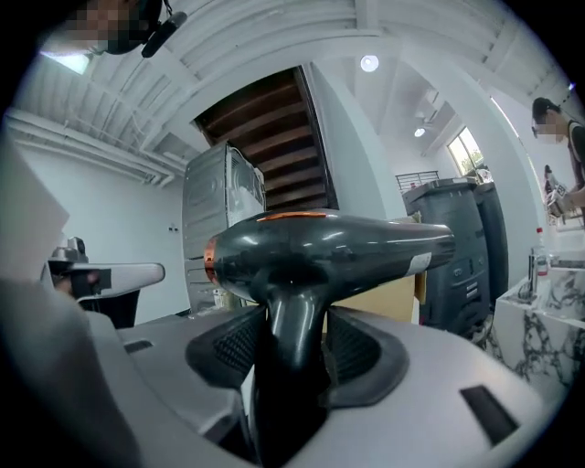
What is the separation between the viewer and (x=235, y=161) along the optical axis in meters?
0.925

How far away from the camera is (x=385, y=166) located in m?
0.523

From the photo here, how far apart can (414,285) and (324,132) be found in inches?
81.19

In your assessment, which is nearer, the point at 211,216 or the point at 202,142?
the point at 211,216

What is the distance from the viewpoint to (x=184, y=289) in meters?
2.005

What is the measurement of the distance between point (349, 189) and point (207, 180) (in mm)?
1147

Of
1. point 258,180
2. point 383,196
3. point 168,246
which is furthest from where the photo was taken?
point 168,246

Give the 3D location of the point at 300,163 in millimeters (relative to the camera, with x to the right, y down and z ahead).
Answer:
(81, -971, 1720)

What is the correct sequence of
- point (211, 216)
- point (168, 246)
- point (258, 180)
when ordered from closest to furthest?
point (211, 216), point (258, 180), point (168, 246)

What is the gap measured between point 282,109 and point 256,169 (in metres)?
0.826

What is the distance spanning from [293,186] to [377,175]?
64.04 inches

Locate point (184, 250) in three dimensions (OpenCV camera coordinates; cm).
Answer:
(-83.2, 11.5, 88.1)

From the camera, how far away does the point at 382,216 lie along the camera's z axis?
1.813 feet

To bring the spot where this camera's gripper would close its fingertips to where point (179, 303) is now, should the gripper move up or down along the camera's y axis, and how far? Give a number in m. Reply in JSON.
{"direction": "down", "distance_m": 1.133}

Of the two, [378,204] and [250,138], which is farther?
[250,138]

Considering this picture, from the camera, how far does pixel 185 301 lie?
6.499 feet

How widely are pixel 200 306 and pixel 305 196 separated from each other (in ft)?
6.253

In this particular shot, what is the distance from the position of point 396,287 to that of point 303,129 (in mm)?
1804

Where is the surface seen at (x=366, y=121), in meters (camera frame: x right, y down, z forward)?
(0.387, -0.611, 0.560)

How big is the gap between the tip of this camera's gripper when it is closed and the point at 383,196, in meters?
0.607

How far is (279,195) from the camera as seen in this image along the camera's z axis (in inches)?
85.68

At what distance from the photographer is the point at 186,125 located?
3.544 feet

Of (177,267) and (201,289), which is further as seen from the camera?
(177,267)

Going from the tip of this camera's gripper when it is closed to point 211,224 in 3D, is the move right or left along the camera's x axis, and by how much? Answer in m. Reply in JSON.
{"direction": "left", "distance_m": 0.525}

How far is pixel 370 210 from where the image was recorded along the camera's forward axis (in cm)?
70.4

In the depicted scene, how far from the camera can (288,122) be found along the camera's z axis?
1.335 m

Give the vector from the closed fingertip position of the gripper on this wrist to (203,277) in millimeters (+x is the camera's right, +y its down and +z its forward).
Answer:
(-605, 228, 706)
